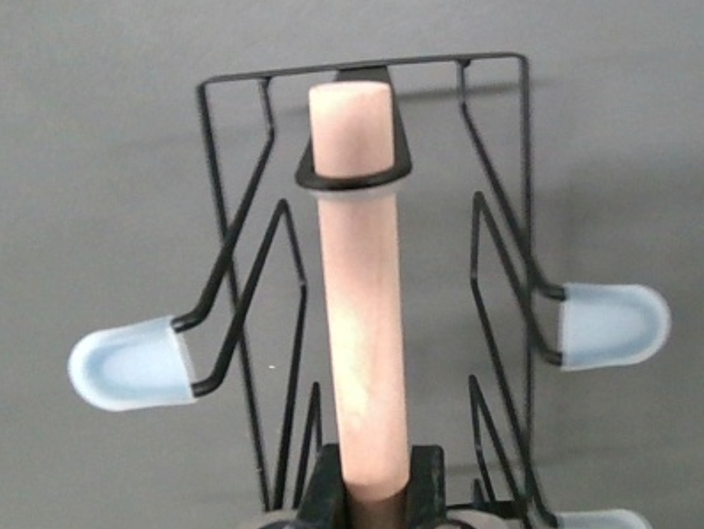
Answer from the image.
Please tell me the depth of point [20, 345] as seen from the camera. Round it. About 17 inches.
How far apart, point to point, are point [20, 345] and point [416, 372]? Round it. About 9 inches.
Estimate the true distance between point [612, 222] and point [414, 292]. Round it. About 5 inches.
Camera-to-point [193, 75] range? Round it. About 15 inches.
